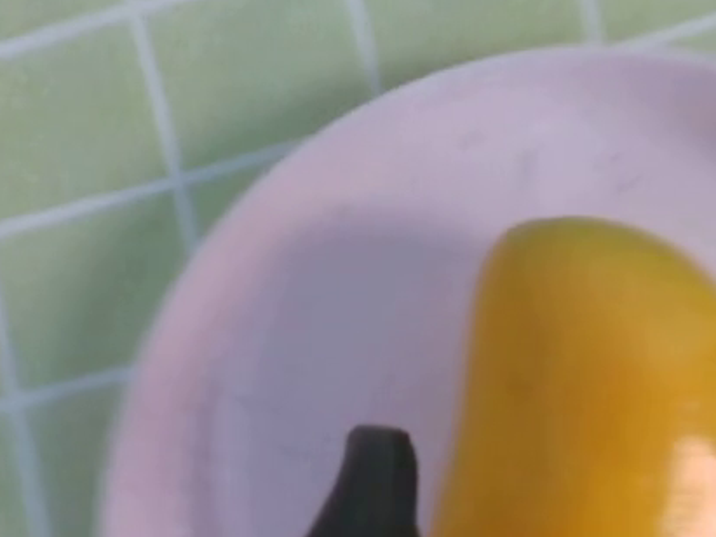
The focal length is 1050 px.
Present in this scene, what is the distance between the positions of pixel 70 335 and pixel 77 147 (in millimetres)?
44

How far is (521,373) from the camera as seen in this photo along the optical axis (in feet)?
0.580

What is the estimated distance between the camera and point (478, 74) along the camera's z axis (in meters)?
0.216

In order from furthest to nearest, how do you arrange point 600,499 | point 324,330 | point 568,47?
point 324,330, point 568,47, point 600,499

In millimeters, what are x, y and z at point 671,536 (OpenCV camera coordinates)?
(49, 42, 168)

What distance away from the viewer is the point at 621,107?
222 mm

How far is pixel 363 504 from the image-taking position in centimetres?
9.1

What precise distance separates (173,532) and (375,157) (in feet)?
0.306

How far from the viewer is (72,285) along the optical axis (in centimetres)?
24.2

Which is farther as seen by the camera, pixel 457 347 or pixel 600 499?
pixel 457 347

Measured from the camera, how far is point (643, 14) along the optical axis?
232 mm

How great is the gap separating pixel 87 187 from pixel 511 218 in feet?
0.317

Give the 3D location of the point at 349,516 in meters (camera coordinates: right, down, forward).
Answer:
(-0.001, 0.021, 0.089)

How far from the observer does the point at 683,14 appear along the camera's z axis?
23.1cm

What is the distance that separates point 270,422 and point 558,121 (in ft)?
0.298

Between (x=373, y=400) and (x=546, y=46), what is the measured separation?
0.087 meters

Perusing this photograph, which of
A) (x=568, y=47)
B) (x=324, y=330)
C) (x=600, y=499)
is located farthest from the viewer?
(x=324, y=330)

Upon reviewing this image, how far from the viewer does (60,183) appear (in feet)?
0.797

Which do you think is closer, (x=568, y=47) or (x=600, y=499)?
(x=600, y=499)

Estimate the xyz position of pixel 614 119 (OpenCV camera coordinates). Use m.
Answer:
(0.054, -0.031, 0.225)

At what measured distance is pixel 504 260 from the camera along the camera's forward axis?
0.610 feet

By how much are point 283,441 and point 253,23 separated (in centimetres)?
9.5
